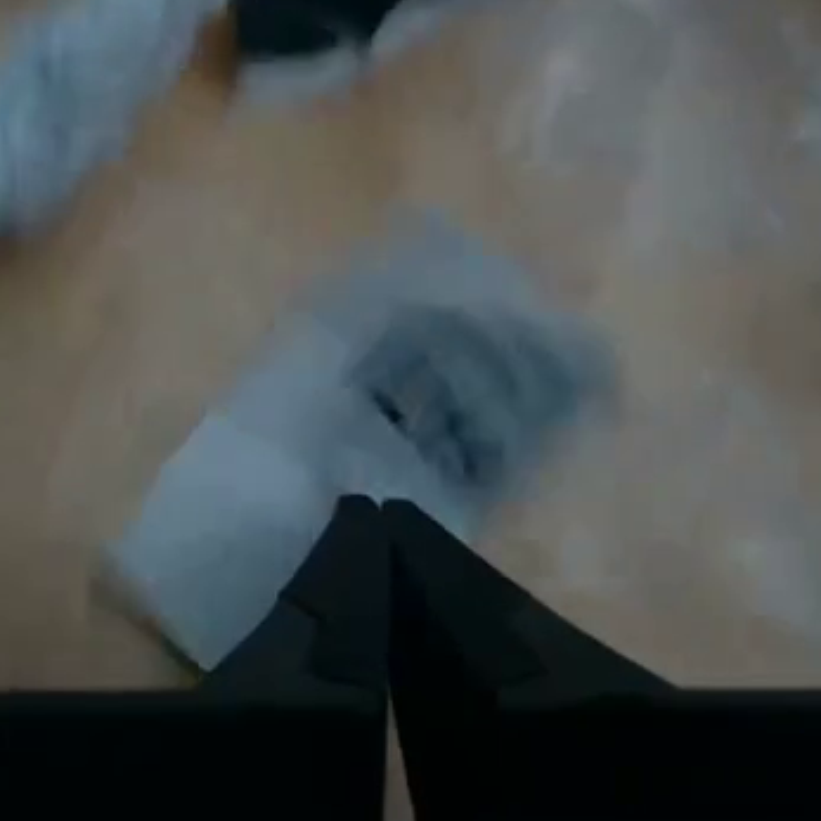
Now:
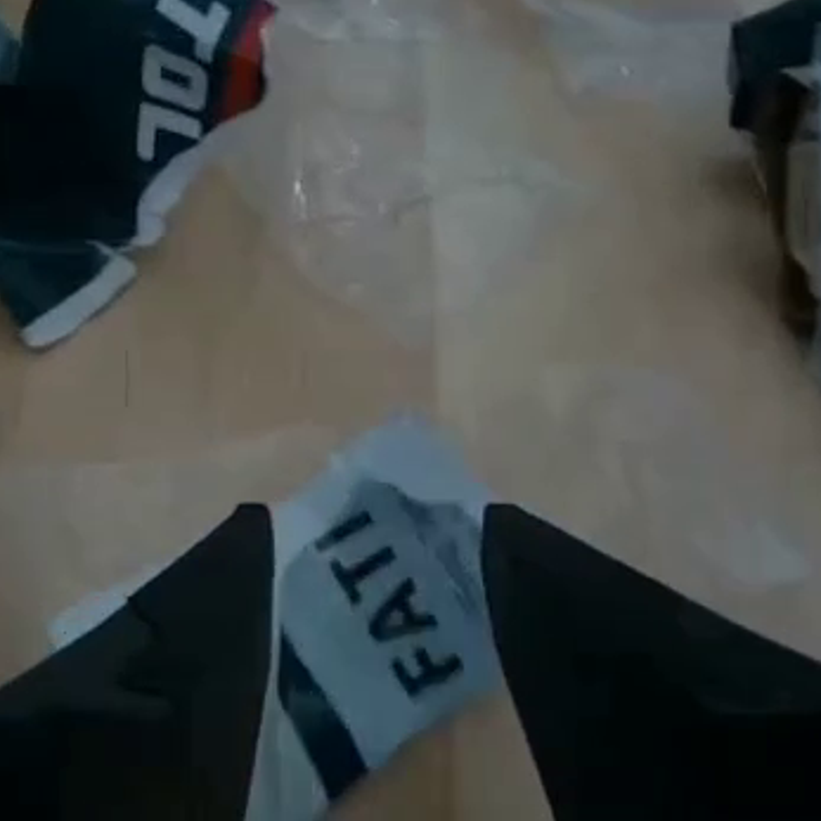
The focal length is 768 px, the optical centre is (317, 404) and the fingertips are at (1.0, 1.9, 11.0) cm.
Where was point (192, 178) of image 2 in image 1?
[451, 15]
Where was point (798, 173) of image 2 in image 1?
out of view
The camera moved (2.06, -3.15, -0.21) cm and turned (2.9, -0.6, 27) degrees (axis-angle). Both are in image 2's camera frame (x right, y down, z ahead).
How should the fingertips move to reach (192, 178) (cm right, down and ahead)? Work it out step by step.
In image 1: (451, 15)
Lens distortion: small
Without the rotation = (451, 15) rotated by (-2.9, 0.6, -27) degrees = (278, 42)
Disparity in y = 42 − 178 = -136 px
Pixels from centre = 42 − 404 = -362 px
Depth = (focal length × move down − pixels from centre × move ahead) / disparity = (768 × (-3.15) − (-362) × (-0.21)) / (-136) = (-2419.2 − 76.02) / (-136) = -2495.22 / (-136) = 18.3 cm
Right of the camera = (x − centre x) × depth / focal length = (192 − 317) × 18.3 / 768 = -3.0 cm
Down from the camera = (y − centre y) × depth / focal length = (178 − 404) × 18.3 / 768 = -5.4 cm
From the fingertips = (right, down, depth) − fingertips = (-3.0, -5.4, 18.3) − (1.0, 1.9, 11.0) = (-4.0, -7.3, 7.3) cm
Between the fingers? no
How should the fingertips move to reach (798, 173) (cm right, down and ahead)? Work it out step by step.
In image 1: out of view, so can't triangulate
Depth ≈ 18.5 cm
Right of the camera = (x − centre x) × depth / focal length = (798 − 317) × 18.5 / 768 = 11.6 cm
Down from the camera = (y − centre y) × depth / focal length = (173 − 404) × 18.5 / 768 = -5.6 cm
From the fingertips = (right, down, depth) − fingertips = (11.6, -5.6, 18.5) − (1.0, 1.9, 11.0) = (10.6, -7.5, 7.5) cm
Between the fingers? no
